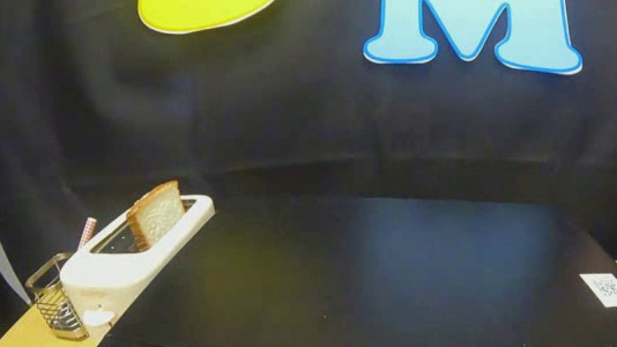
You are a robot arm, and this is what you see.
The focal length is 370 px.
Query: Tell me the distance from the camera to the white pop-up toaster at (136, 258). Measure in centimetres.
Result: 28.5
Query: Along the viewing direction, how far away is the black toaster oven at (385, 298)? Measure in centimetres.
Result: 17.7
Query: Any idea how far point (207, 311) is from the black toaster oven at (385, 298)? Measure in centimetres.
Result: 9.4
